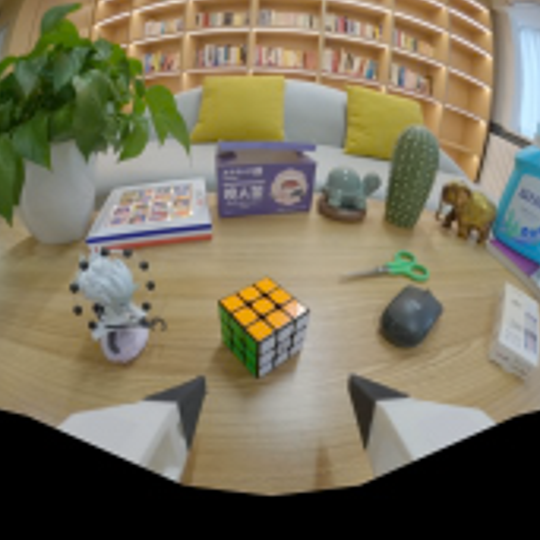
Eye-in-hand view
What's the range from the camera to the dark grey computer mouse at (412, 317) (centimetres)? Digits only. 24.1
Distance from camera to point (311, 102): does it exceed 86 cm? yes
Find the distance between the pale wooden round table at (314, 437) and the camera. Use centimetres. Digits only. 18.0
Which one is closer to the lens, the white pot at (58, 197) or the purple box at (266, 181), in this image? white pot
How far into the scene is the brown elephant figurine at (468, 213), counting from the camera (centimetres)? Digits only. 40.5
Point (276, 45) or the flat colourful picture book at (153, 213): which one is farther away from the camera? point (276, 45)
